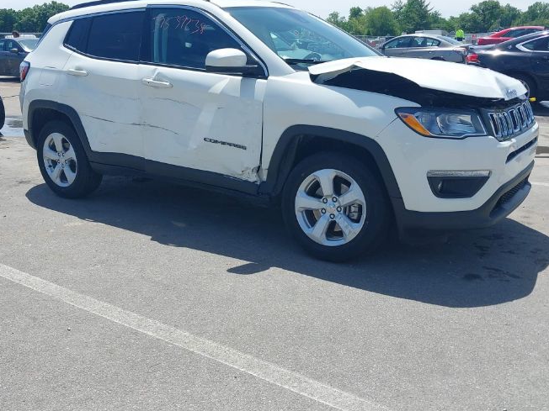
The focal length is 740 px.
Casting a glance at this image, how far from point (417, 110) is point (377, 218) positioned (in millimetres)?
748

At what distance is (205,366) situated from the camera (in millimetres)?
3650

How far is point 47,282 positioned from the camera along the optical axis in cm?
481

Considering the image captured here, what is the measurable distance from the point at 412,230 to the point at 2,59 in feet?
64.1

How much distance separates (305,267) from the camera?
512 centimetres

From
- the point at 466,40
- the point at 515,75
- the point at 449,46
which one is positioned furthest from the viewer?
the point at 466,40

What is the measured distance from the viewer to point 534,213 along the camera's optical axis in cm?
645

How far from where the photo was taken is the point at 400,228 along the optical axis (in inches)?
194

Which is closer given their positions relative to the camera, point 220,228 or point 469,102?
point 469,102

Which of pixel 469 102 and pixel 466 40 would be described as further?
pixel 466 40

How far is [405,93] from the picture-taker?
4.81 m

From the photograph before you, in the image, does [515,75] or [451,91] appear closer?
[451,91]

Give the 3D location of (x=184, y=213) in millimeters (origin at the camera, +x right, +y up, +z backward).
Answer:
(-795, -75, -6563)

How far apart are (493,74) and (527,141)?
0.54m

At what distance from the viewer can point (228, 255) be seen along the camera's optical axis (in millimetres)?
5392

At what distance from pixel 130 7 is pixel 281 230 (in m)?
2.31

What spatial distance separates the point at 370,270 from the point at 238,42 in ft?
6.42

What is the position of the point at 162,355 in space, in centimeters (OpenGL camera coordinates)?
(-57, -77, -378)

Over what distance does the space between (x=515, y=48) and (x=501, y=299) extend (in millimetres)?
10748

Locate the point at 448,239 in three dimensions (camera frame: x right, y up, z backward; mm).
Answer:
(1329, -258, -5707)

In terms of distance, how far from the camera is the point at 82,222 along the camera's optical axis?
20.6ft

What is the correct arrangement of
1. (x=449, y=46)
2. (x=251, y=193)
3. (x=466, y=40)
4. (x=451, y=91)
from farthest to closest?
(x=466, y=40)
(x=449, y=46)
(x=251, y=193)
(x=451, y=91)

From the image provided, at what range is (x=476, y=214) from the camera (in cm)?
483
